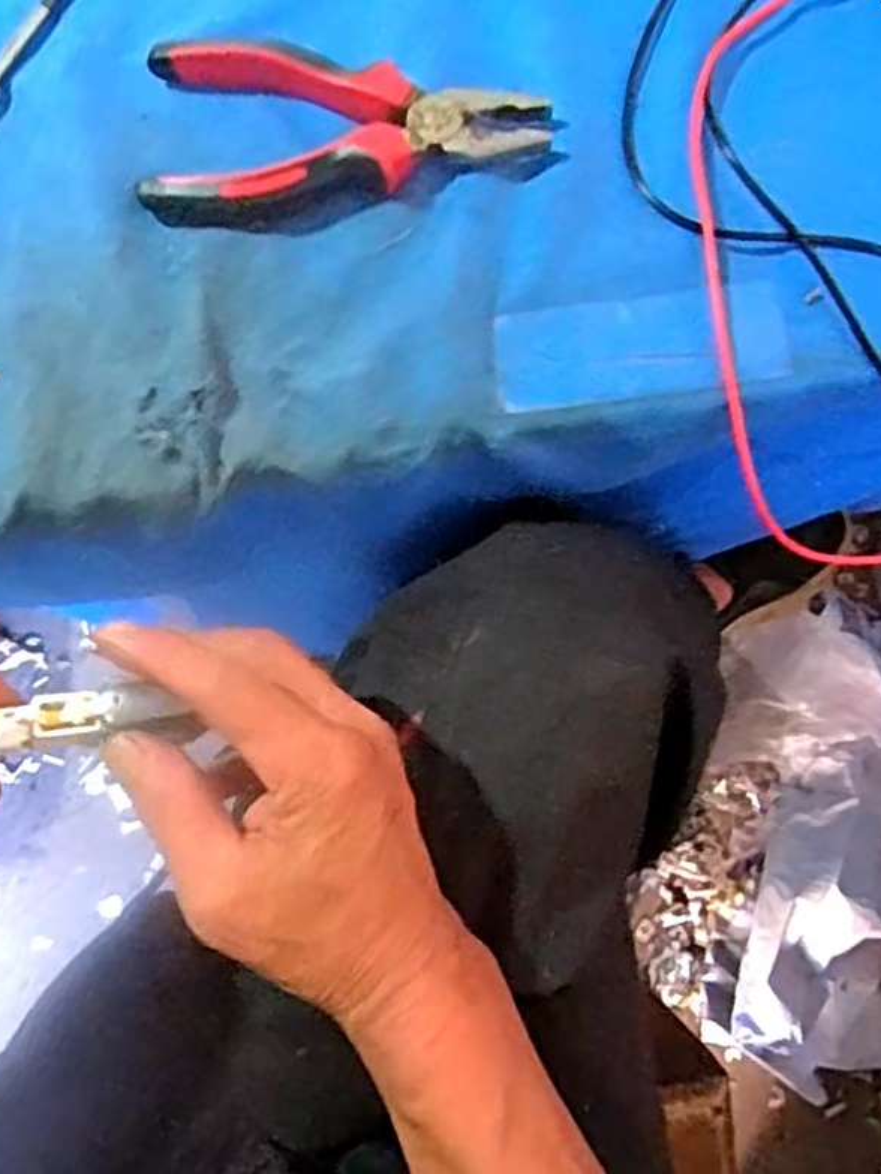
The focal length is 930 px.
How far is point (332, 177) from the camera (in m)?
0.36
